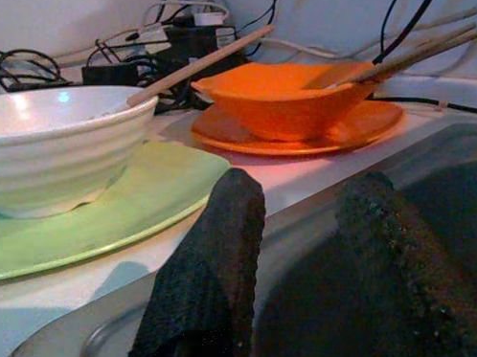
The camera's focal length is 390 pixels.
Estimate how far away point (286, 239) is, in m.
0.213
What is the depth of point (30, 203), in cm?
21.7
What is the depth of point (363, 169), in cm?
30.3
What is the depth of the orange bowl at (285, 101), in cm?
33.6
